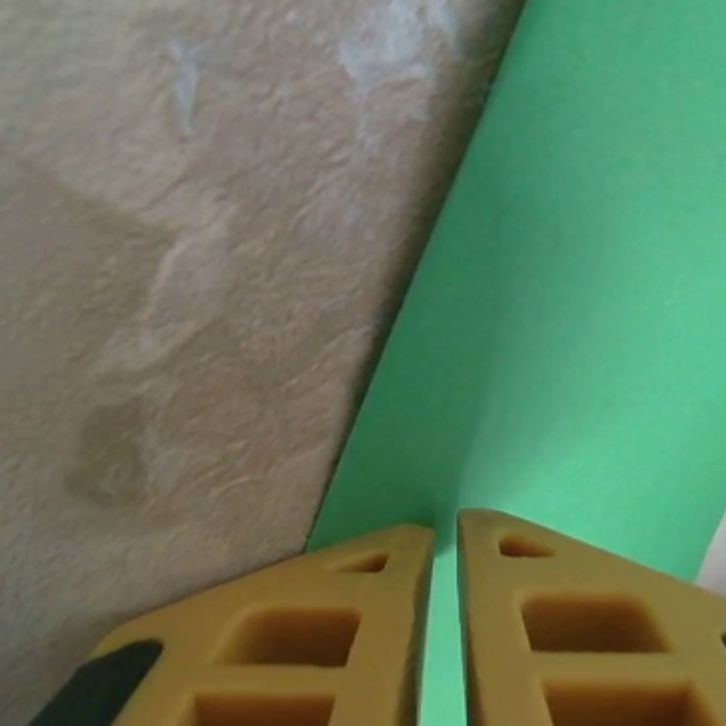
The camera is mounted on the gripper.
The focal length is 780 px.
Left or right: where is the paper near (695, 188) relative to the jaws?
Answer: right
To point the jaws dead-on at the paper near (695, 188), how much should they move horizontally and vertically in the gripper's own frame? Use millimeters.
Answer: 30 mm right and 40 mm up
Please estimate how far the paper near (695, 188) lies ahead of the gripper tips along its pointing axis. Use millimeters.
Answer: 17 mm
